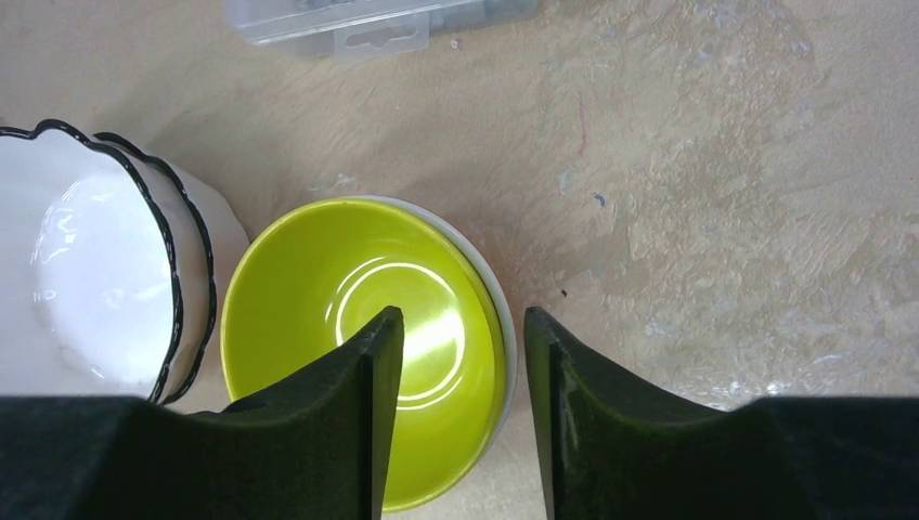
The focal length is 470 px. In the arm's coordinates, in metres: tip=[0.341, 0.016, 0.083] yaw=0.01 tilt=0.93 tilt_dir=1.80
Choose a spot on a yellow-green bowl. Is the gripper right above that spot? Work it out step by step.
Yellow-green bowl: pixel (349, 257)
Spot straight below the gripper: (508, 301)
Error right in the image ≈ -0.061 m
Error up in the image ≈ 0.020 m
Image right, in the arm's axes = (cos(yaw), sin(yaw)) = (cos(0.01), sin(0.01)) = (1.000, 0.010)
Image up, in the arm's axes = (-sin(yaw), cos(yaw)) = (-0.010, 1.000)
Move = error right × image right + error up × image up = -0.061 × (1.000, 0.010) + 0.020 × (-0.010, 1.000) = (-0.061, 0.019) m
Goal = tip + move = (0.341, 0.016) + (-0.061, 0.019) = (0.280, 0.035) m
Length of the move = √((-0.061)² + 0.019²) = 0.064 m
Lined up (within 0.02 m)? 0.064 ≥ 0.02, so no
